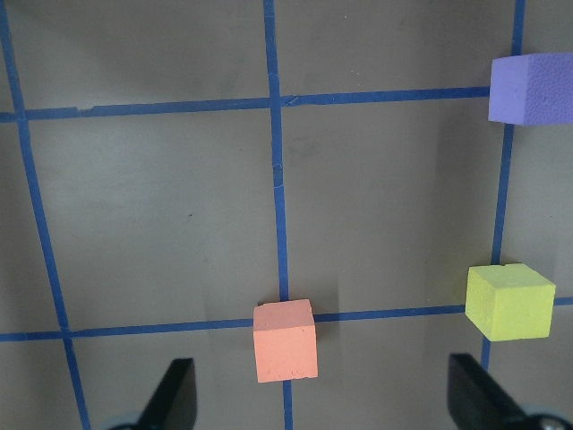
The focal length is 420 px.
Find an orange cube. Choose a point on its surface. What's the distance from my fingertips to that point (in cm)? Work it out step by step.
Where the fingertips would meet: pixel (318, 365), depth: about 16.0 cm
Orange cube: pixel (285, 340), depth: about 40.7 cm
Forward = object depth - fingertip depth = 40.7 - 16.0 = 24.7 cm
Right of the fingertips: about -1.5 cm
Down from the fingertips: about 6.5 cm
Straight-line distance = sqrt(forward^2 + right^2 + down^2) = sqrt(24.7^2 + (-1.5)^2 + 6.5^2) = 25.6 cm
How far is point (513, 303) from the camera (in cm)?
40.5
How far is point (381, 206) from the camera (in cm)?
43.9
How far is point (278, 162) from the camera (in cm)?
42.1
